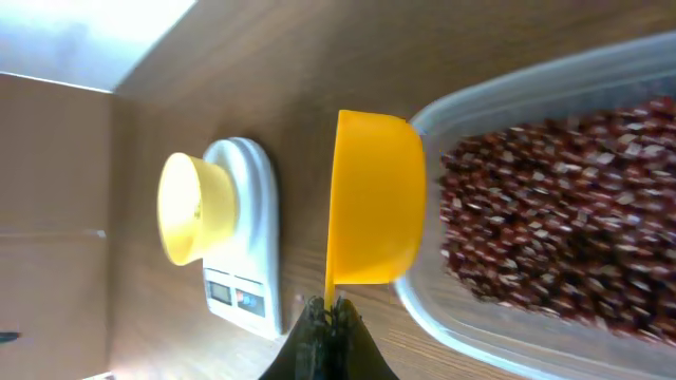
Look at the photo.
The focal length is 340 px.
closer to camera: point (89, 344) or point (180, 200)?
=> Point (180, 200)
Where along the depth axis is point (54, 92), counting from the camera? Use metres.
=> 0.924 meters
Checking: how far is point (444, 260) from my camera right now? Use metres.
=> 0.181 meters
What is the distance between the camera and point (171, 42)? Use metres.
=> 0.652 meters
